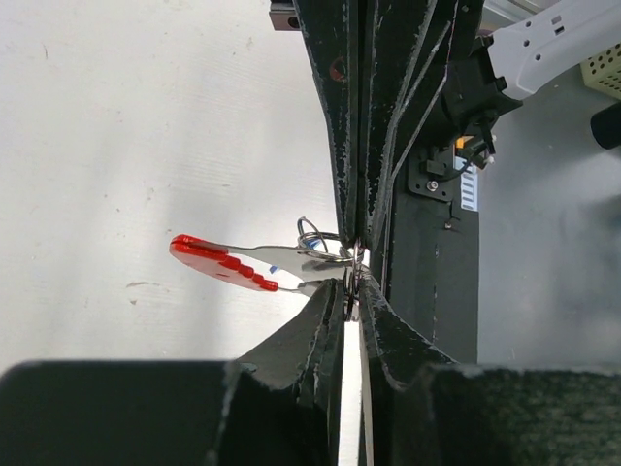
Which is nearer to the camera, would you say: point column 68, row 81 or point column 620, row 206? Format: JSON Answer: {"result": "point column 68, row 81"}
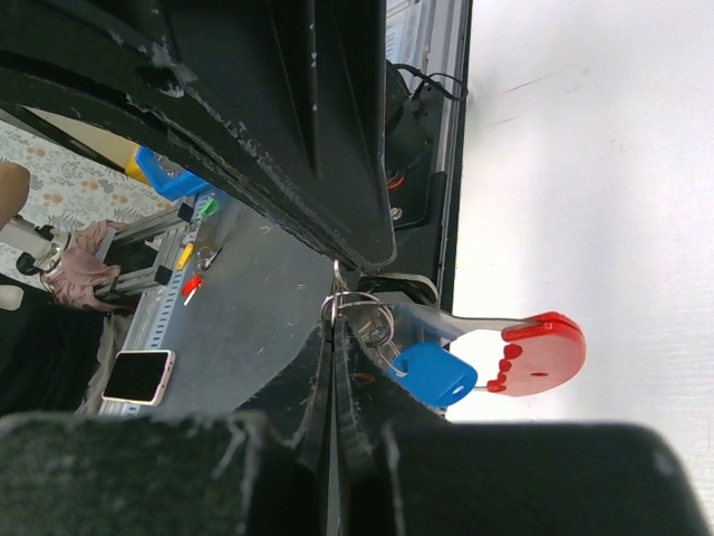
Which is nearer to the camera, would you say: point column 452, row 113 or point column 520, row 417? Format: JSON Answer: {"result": "point column 520, row 417"}
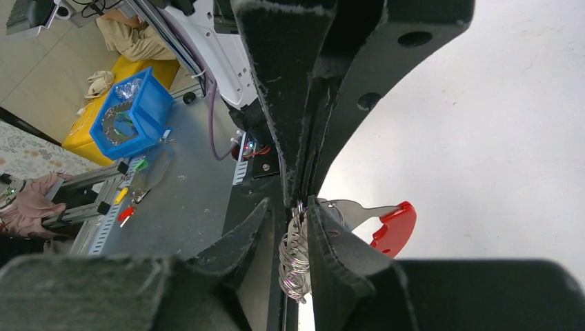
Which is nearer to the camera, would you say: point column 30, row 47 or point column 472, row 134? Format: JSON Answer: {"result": "point column 472, row 134"}
